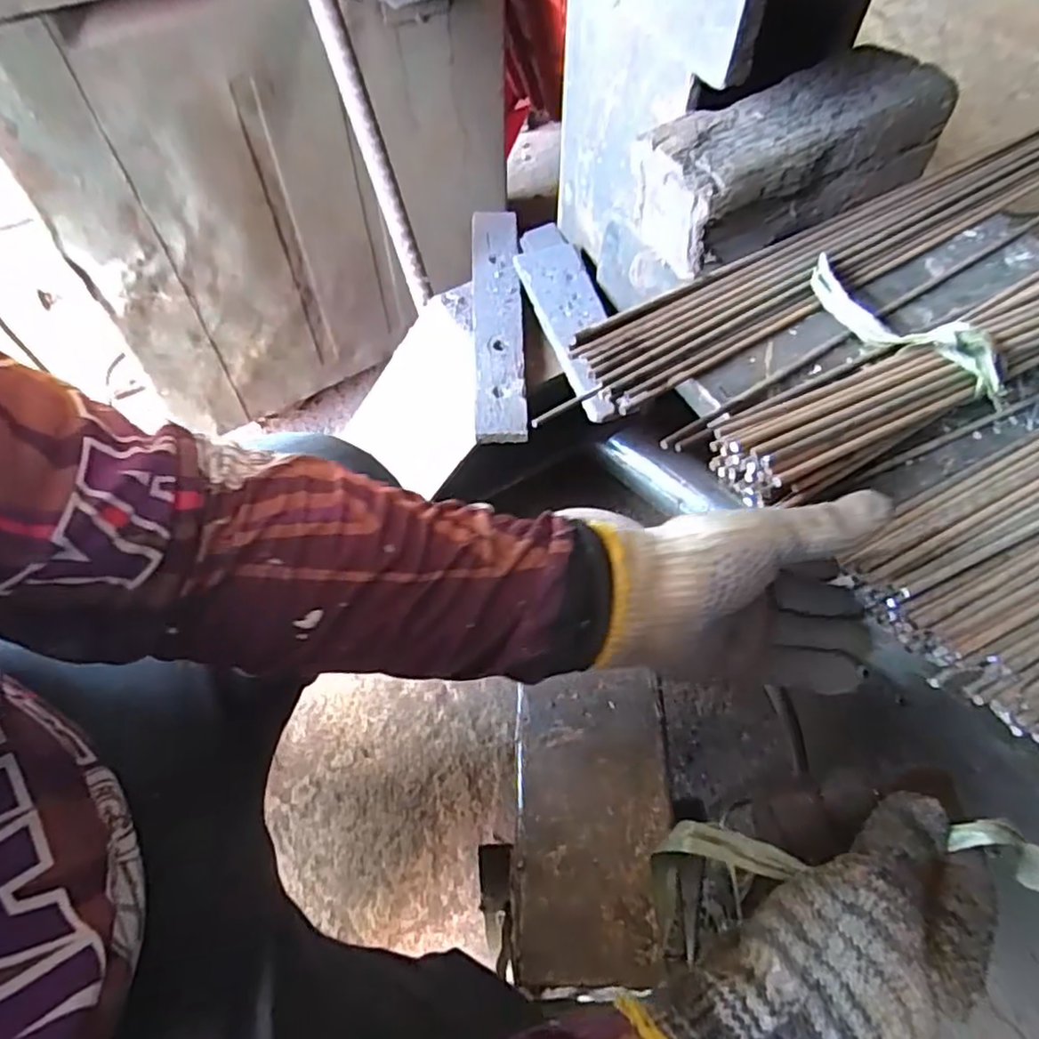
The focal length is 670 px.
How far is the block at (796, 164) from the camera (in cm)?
49.3
